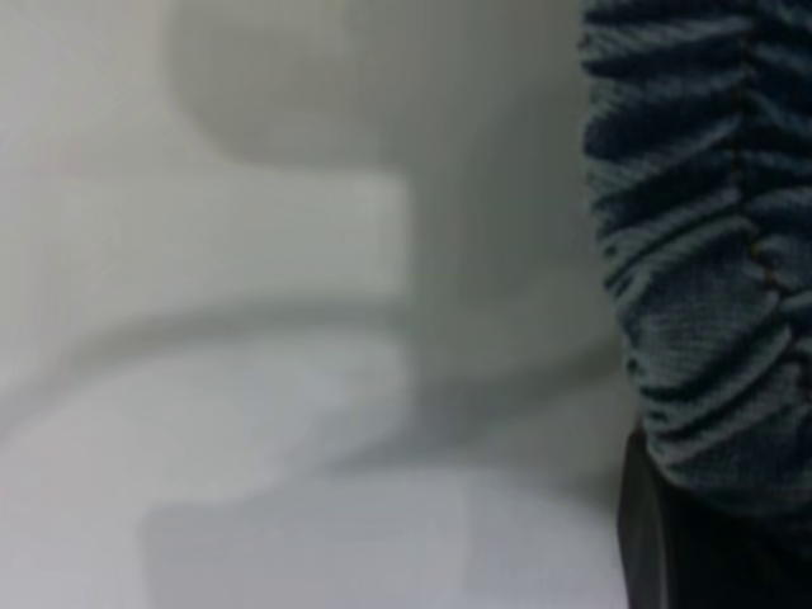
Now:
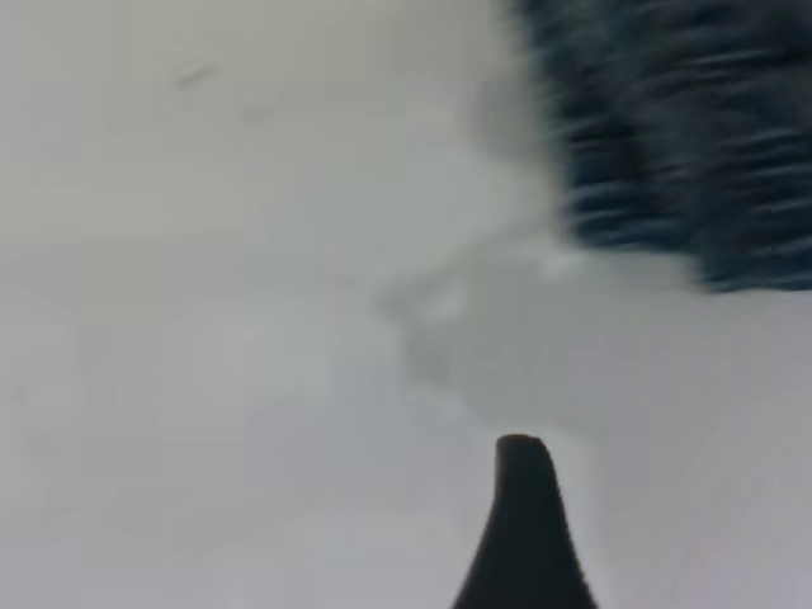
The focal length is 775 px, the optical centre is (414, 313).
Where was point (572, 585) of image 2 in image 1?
on the gripper
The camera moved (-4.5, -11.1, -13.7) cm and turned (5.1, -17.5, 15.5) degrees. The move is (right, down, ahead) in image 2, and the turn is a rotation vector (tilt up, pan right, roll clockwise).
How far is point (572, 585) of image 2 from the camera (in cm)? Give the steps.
Match in image 1: it moves with the camera, so can't triangulate
Depth ≈ 8.6 cm
